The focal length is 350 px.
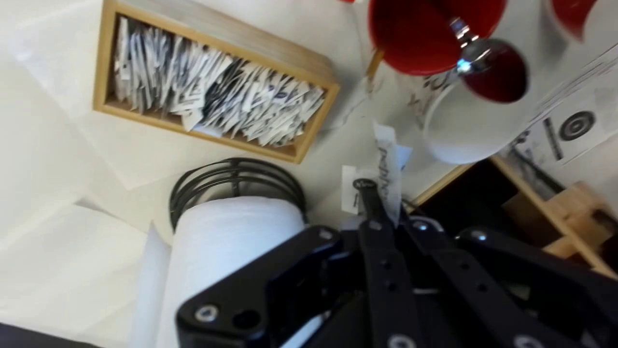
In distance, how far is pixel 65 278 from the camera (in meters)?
0.49

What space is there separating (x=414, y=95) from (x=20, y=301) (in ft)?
1.96

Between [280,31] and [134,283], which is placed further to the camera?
[134,283]

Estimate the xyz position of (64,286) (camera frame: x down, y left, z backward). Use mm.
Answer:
(156, 347, -500)

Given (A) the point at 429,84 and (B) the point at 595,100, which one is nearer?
(A) the point at 429,84

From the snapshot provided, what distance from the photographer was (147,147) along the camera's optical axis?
373 millimetres

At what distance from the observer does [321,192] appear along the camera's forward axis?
1.521ft

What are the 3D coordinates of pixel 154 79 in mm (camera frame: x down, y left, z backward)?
(-72, 118, -266)

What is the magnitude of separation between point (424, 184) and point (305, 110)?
0.25 meters

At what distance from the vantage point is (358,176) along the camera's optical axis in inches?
6.31

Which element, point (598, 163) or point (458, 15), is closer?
point (458, 15)

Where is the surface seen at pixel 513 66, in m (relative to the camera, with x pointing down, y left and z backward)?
(-0.066, -0.123, -0.216)

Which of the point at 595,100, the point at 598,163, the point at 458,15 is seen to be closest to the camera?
the point at 458,15

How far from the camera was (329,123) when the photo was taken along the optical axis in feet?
1.28

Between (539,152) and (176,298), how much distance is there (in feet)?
1.49

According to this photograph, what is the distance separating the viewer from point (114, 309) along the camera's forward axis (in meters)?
0.56

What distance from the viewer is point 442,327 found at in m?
0.08

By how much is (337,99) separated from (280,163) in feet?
0.34

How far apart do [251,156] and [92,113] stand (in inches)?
6.24

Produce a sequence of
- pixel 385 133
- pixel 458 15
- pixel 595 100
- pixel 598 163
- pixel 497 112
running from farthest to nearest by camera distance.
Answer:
pixel 598 163, pixel 595 100, pixel 497 112, pixel 458 15, pixel 385 133

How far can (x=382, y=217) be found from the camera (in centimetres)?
13.8

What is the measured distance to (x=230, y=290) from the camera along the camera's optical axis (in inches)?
3.68

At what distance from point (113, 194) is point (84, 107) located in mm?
114
